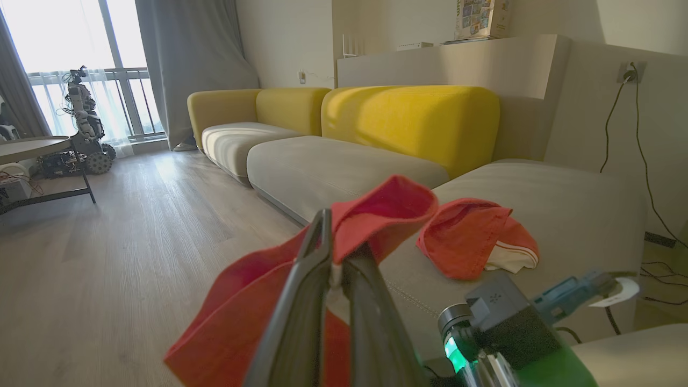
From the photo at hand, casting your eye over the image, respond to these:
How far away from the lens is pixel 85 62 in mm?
2619

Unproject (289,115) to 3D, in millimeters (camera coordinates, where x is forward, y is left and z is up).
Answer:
(2252, 441, 603)

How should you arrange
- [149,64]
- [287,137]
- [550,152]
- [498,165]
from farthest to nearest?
[149,64], [287,137], [550,152], [498,165]

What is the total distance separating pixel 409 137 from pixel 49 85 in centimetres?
347.4

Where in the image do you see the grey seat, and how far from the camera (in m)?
(564, 215), 0.646 m

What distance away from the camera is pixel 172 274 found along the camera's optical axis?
3.460 feet

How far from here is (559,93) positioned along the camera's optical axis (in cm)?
117.5

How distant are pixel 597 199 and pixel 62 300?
1838 mm

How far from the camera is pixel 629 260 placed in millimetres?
489

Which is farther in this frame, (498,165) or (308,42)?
(308,42)

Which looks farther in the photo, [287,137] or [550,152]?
[287,137]

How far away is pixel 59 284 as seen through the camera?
1.009 metres

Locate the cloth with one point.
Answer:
[387,206]

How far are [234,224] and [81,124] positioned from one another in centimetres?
216.2

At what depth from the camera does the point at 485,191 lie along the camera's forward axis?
81.2 centimetres

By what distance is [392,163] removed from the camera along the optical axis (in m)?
1.134

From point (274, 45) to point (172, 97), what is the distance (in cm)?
126.4

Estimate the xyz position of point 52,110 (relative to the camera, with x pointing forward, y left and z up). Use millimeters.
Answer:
(2442, 2855, 746)

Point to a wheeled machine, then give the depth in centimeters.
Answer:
(81, 140), 232.3 centimeters

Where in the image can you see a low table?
(32, 148)

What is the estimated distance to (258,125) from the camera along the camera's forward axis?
2301mm
